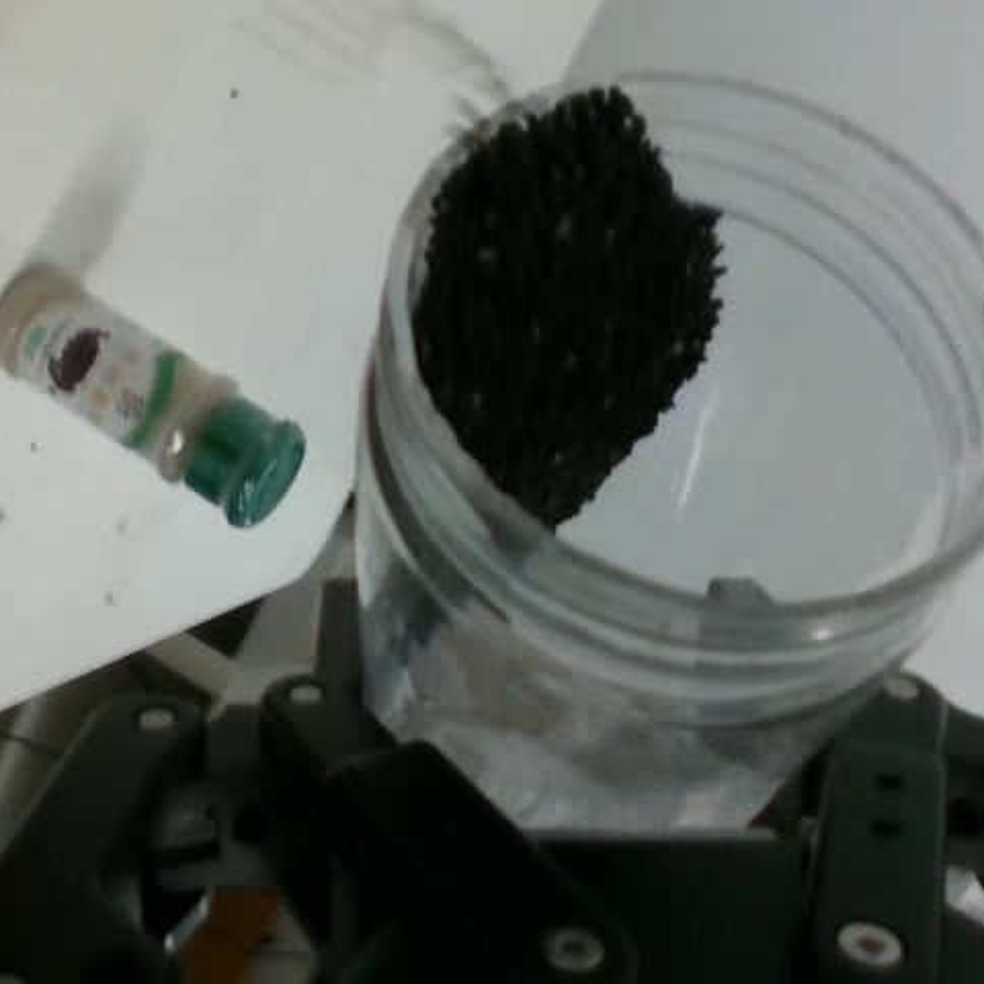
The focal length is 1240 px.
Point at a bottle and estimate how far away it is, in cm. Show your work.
Pixel: (181, 415)
Edges: (0, 296), (285, 489)
Span in the image = sqrt((285 - 0)^2 + (489 - 296)^2) = 344 px
Actual span ≈ 10.8 cm
Distance = focal length * actual span / span in the image = 1240 * 10.8 / 344 = 38.9 cm
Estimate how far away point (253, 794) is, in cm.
14.0
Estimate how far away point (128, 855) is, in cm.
12.1
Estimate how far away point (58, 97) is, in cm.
36.5
